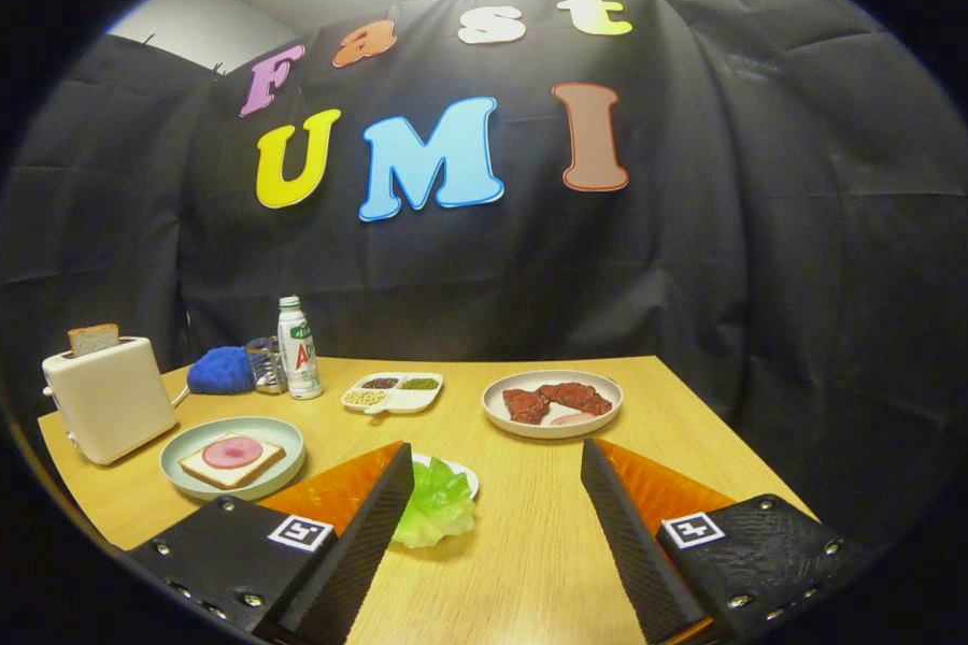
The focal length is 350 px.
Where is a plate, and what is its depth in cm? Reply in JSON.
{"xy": [528, 381], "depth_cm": 59.7}
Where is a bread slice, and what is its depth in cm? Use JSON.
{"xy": [246, 477], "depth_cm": 26.1}
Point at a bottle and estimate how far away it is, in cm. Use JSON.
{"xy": [294, 329], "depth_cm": 52.6}
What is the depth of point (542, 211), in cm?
71.5
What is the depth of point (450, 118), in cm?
69.4
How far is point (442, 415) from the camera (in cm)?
50.6
